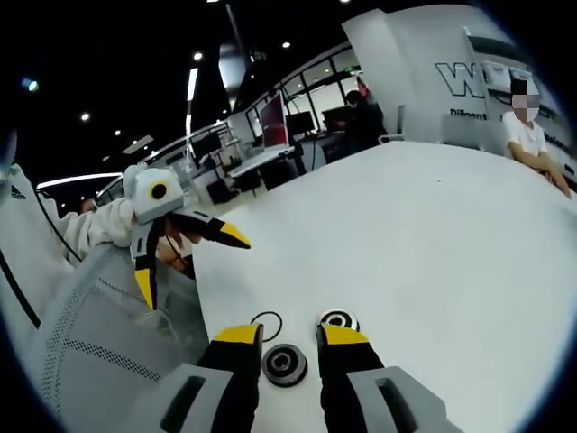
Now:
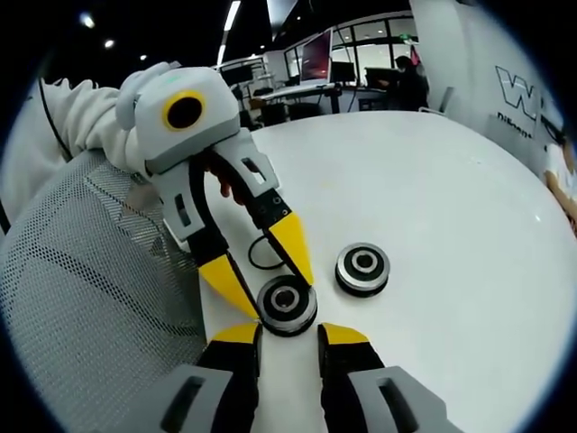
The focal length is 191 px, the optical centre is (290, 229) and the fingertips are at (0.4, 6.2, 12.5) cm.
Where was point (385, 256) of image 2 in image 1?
[352, 313]
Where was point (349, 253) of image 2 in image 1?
[323, 318]
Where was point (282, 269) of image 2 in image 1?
[276, 339]
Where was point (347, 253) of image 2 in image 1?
[322, 318]
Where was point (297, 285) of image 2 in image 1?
[288, 351]
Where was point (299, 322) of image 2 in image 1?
[294, 377]
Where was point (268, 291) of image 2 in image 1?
[267, 358]
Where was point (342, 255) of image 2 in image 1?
[319, 318]
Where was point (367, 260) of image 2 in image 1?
[337, 320]
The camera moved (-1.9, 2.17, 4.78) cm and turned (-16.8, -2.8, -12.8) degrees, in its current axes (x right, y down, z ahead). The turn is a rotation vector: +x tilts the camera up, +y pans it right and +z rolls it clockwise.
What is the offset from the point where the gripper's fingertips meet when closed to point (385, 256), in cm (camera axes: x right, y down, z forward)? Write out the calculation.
In image 1: (352, 313)
Lens distortion: too large to triangulate
Depth by eye ≈ 13.4 cm
Right of the camera ≈ 7.3 cm
Down from the camera ≈ 2.1 cm
Offset = (right, down, depth) - fingertips = (7.3, 2.1, 13.4) - (0.4, 6.2, 12.5) = (6.9, -4.1, 0.9) cm
Between the fingers? no
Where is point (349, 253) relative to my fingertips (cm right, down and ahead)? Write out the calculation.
In image 1: (323, 318)
Lens distortion: small
With the camera's turn undone = (323, 318) rotated by (16.8, 2.8, 12.8) degrees = (316, 263)
Parallax in x = 316 - 349 = -33 px
Pixels from centre = 316 - 290 = 26 px
Depth = (focal length * move right - pixels from centre * move ahead) / parallax = (191 * (-1.9) - 26 * 4.78) / (-33) = (-362.9 - 124.28) / (-33) = -487.18 / (-33) = 14.8 cm
Right of the camera ≈ 4.7 cm
Down from the camera ≈ 2.0 cm
Offset = (right, down, depth) - fingertips = (4.7, 2.0, 14.8) - (0.4, 6.2, 12.5) = (4.3, -4.2, 2.3) cm
Between the fingers? no
